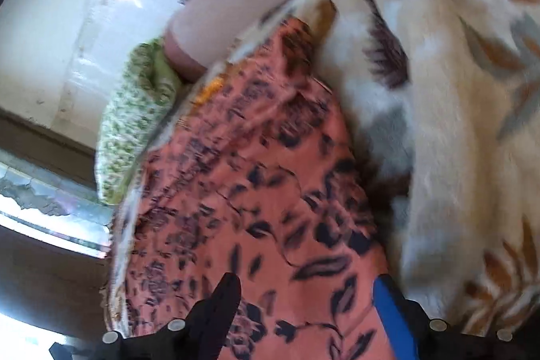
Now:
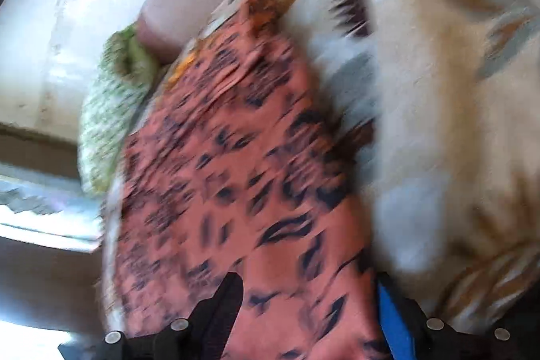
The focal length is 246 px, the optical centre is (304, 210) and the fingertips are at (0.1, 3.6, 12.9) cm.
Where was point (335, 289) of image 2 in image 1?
[362, 325]
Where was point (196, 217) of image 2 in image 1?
[223, 246]
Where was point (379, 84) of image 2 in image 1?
[412, 139]
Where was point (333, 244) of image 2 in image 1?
[363, 285]
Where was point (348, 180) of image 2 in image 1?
[379, 229]
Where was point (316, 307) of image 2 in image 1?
[343, 339]
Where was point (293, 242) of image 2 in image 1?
[325, 281]
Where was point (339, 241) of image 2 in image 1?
[369, 283]
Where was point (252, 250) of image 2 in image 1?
[284, 285]
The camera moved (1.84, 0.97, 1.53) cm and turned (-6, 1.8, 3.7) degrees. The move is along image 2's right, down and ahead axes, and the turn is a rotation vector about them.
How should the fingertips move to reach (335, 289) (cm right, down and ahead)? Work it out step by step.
Same point in image 1: (362, 325)
Lens distortion: too large to triangulate
Depth by eye ≈ 12.7 cm
Right of the camera ≈ 1.6 cm
Down from the camera ≈ 4.3 cm
Offset = (right, down, depth) - fingertips = (1.6, 4.3, 12.7) - (0.1, 3.6, 12.9) = (1.5, 0.7, -0.2) cm
Would the fingertips close on that exact spot? yes
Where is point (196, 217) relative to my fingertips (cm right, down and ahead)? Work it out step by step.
Same point in image 1: (223, 246)
Lens distortion: too large to triangulate
Depth by eye ≈ 22.9 cm
Right of the camera ≈ -10.8 cm
Down from the camera ≈ 0.7 cm
Offset = (right, down, depth) - fingertips = (-10.8, 0.7, 22.9) - (0.1, 3.6, 12.9) = (-10.9, -2.9, 10.0) cm
Would the fingertips close on that exact spot? no
